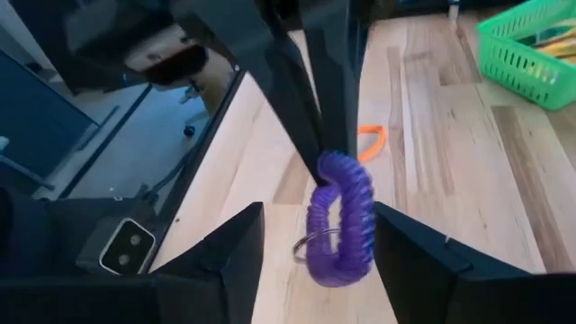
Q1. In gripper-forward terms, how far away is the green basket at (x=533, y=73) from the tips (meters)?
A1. 0.19m

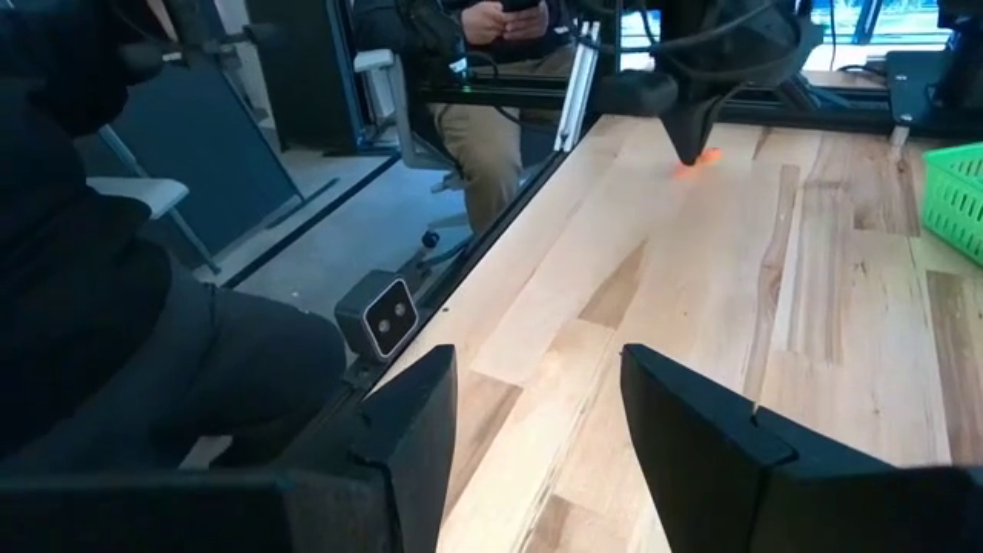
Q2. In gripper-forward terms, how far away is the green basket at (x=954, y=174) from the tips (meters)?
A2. 0.25m

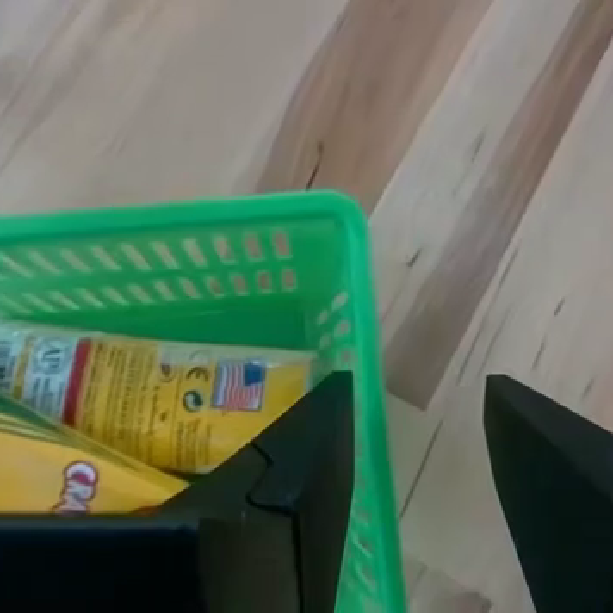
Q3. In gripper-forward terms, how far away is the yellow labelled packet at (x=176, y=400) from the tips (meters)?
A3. 0.03m

